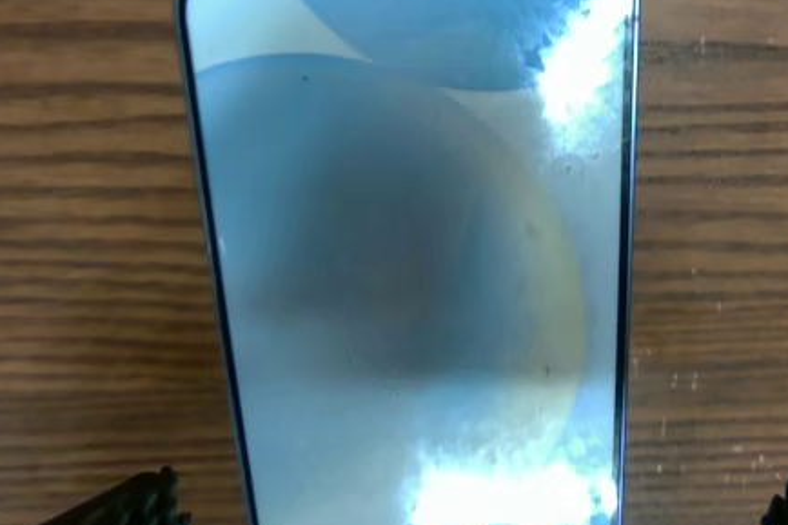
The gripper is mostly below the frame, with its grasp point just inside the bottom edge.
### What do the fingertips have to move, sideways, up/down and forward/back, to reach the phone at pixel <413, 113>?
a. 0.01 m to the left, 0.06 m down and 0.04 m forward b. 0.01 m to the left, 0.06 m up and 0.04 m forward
b.

